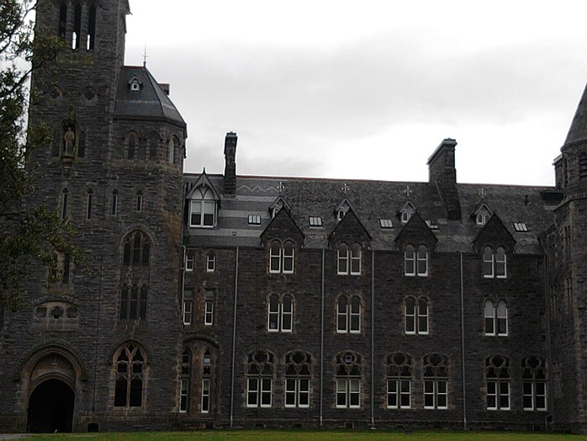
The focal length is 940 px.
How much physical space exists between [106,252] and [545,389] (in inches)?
1102

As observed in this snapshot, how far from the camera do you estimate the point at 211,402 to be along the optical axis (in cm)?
5585

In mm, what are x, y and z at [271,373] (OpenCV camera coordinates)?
(-1343, 9198, 56943)

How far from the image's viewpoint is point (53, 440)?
37.0m

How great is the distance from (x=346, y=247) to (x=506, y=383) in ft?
42.5

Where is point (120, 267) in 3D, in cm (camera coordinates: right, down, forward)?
(-968, 261, 5287)

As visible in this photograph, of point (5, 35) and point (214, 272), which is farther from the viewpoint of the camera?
point (214, 272)

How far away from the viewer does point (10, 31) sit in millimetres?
30391

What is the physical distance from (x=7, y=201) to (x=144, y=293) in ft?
74.7

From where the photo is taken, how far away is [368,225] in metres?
61.2

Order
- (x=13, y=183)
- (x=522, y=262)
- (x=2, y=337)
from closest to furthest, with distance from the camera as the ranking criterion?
1. (x=13, y=183)
2. (x=2, y=337)
3. (x=522, y=262)

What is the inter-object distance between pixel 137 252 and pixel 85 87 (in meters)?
10.1

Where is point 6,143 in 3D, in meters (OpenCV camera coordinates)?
(-9.02, -2.42, 29.58)

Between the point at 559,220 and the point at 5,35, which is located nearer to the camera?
the point at 5,35

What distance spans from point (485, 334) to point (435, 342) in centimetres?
328

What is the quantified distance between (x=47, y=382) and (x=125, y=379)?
463cm

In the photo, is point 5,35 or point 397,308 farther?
point 397,308

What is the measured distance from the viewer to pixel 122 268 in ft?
174

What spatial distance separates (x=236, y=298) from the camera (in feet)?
187

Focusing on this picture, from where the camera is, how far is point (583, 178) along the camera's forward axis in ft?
180

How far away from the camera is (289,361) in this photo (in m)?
57.2

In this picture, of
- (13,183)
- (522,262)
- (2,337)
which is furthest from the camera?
(522,262)

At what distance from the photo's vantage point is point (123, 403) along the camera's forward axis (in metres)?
51.8
